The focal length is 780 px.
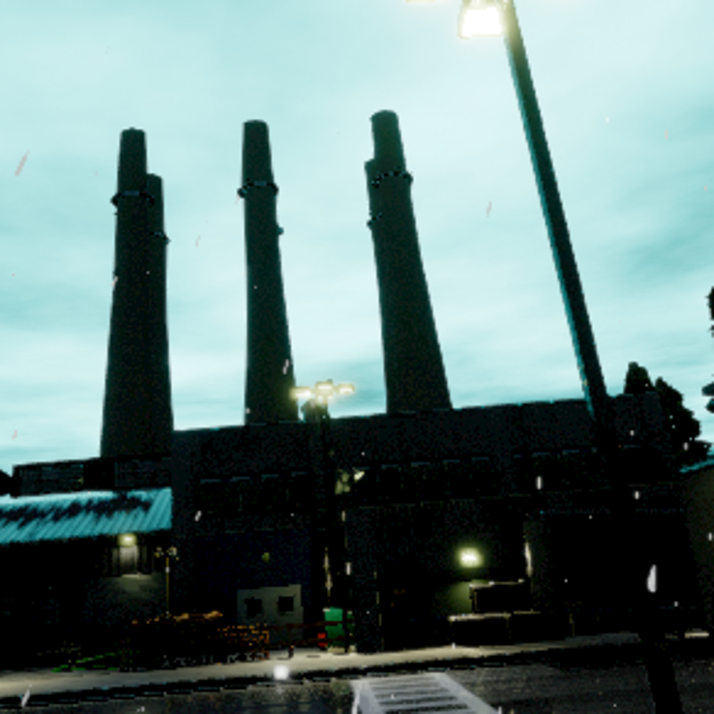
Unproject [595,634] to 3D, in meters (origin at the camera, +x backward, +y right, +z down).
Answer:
(-31.59, 8.54, 9.73)

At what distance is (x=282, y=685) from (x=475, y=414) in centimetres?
1927

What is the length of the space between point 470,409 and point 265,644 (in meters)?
16.1

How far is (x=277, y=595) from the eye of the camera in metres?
39.2

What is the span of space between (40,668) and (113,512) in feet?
27.2

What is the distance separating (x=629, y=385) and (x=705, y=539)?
165 feet

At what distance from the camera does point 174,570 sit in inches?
1529

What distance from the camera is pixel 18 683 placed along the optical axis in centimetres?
3014

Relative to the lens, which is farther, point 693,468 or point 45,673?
point 45,673

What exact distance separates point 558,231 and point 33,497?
153 feet

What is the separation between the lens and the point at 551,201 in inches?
354

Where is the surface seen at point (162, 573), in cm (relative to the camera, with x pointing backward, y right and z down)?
(-4628, -1119, 1177)

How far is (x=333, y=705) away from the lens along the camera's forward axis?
69.6 feet

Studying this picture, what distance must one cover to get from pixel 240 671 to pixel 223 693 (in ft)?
10.3

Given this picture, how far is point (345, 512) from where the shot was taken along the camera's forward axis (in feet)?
105

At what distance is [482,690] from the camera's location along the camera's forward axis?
21.8 m

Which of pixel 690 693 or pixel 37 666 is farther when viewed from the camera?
pixel 37 666

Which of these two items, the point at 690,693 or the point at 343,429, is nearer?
the point at 690,693

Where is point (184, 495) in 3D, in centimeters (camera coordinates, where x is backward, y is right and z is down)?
(-3970, -864, 646)

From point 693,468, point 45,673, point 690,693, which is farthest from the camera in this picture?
point 45,673

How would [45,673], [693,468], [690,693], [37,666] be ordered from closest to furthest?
[693,468], [690,693], [45,673], [37,666]

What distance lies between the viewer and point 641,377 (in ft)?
209

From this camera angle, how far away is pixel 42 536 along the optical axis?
40.6m
